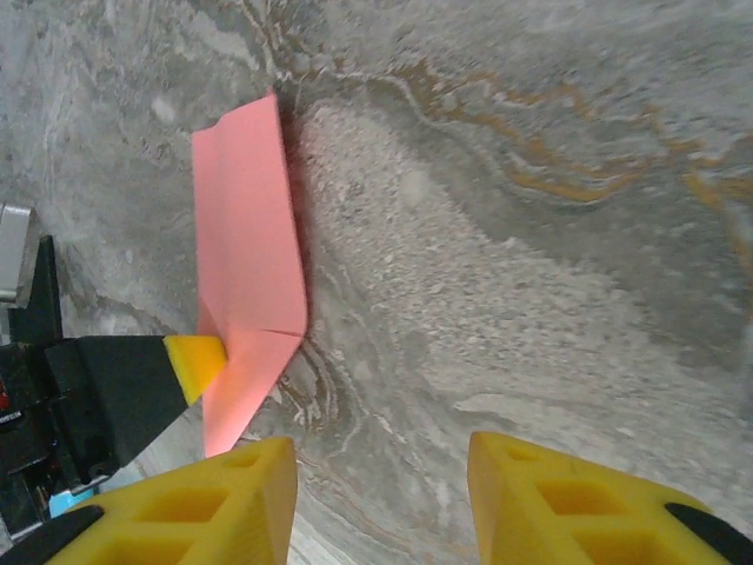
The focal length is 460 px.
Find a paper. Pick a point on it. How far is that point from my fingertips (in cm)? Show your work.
Where the fingertips would meet: pixel (383, 457), depth ≈ 9.3 cm
Paper: pixel (246, 248), depth ≈ 22.4 cm
Ahead = object depth - fingertip depth = 22.4 - 9.3 = 13.1 cm
Right of the fingertips ≈ -6.5 cm
Down from the fingertips ≈ -5.2 cm
Total distance = sqrt(ahead^2 + right^2 + down^2) = sqrt(13.1^2 + (-6.5)^2 + (-5.2)^2) = 15.5 cm
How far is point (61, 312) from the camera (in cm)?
47.3
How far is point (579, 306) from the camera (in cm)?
12.2
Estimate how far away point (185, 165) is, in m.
0.264
